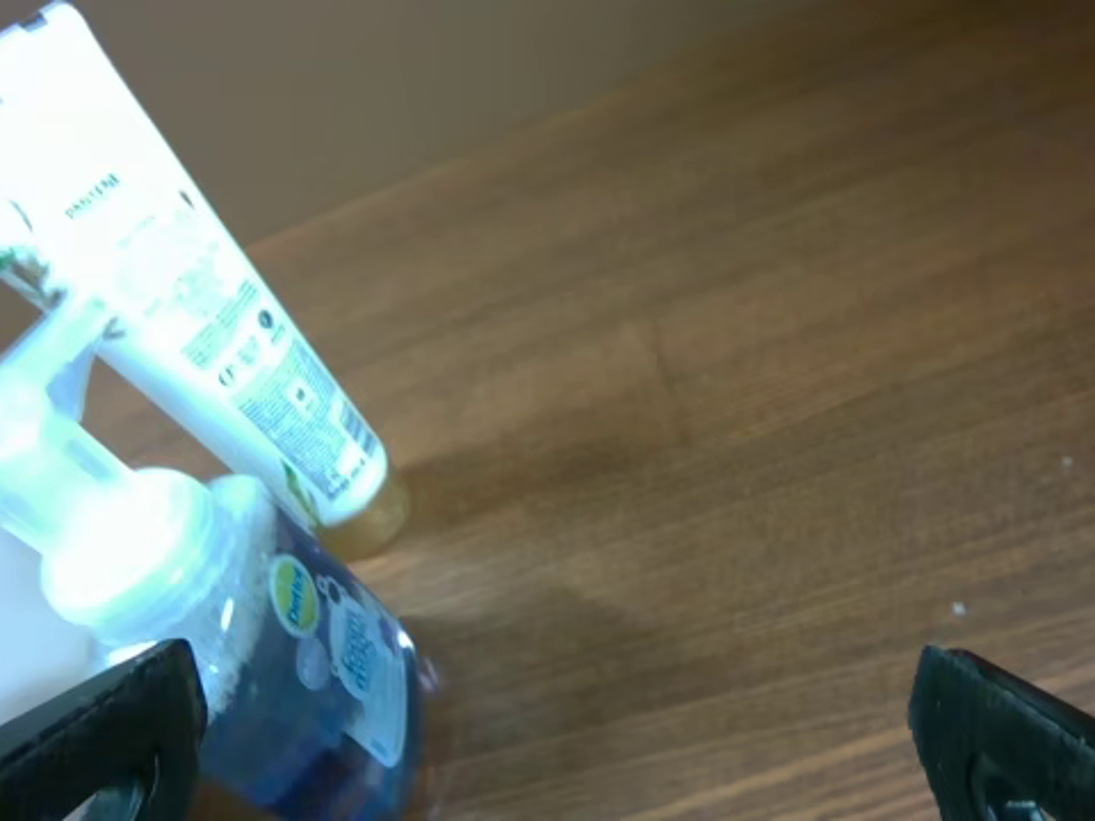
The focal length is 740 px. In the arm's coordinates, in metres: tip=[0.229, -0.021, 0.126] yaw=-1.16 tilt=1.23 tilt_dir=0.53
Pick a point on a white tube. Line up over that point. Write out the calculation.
White tube: pixel (14, 147)
Where the gripper would land: below the picture
Error right in the picture ≈ -0.148 m
Error up in the picture ≈ 0.148 m
Picture right, in the arm's axes = (cos(yaw), sin(yaw)) = (cos(-1.16), sin(-1.16)) = (0.399, -0.917)
Picture up, in the arm's axes = (-sin(yaw), cos(yaw)) = (0.917, 0.399)
Move = error right * picture right + error up * picture up = -0.148 * (0.399, -0.917) + 0.148 * (0.917, 0.399) = (0.077, 0.195) m
Goal = tip + move = (0.229, -0.021) + (0.077, 0.195) = (0.306, 0.174) m
Length of the move = sqrt(0.077^2 + 0.195^2) = 0.210 m
Lined up before moving (within 0.02 m)? 0.210 >= 0.02, so no
